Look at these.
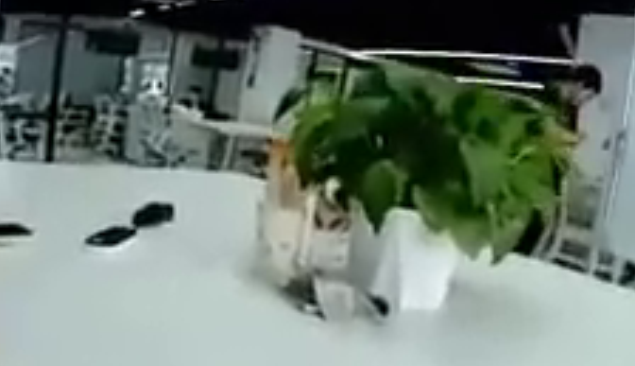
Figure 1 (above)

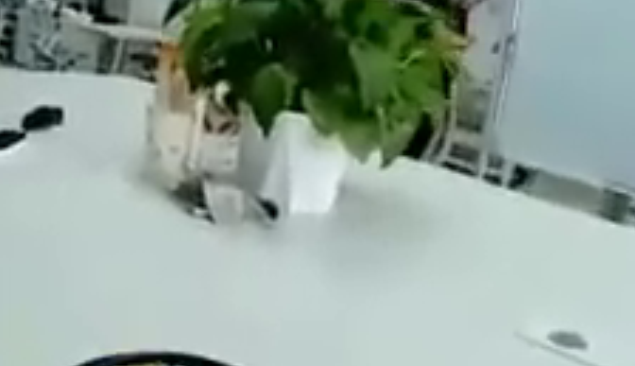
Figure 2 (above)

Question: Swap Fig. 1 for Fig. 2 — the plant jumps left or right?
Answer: left

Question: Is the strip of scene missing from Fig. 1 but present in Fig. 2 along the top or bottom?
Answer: bottom

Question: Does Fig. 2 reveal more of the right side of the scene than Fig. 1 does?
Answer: yes

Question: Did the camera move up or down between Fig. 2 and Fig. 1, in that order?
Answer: up

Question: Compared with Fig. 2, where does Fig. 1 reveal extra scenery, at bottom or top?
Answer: top

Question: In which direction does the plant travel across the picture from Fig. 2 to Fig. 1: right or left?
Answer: right

